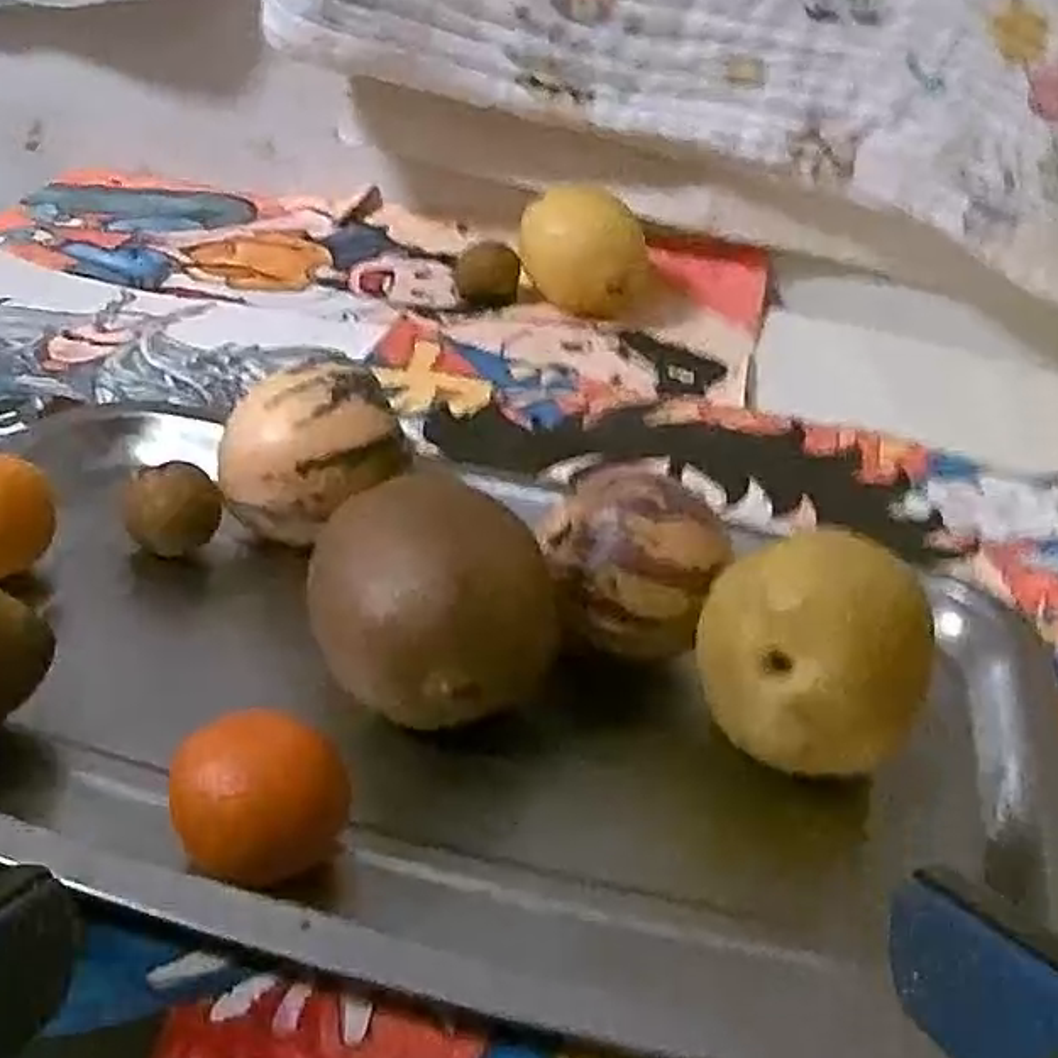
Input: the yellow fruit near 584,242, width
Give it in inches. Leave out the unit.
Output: 2.1
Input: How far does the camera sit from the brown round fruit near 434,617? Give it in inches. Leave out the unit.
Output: 10.4
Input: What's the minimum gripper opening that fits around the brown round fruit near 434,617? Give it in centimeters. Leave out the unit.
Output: 5.2
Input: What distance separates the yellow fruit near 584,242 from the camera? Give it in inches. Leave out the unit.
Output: 20.9
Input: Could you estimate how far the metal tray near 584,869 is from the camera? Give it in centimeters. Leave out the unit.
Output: 24.9
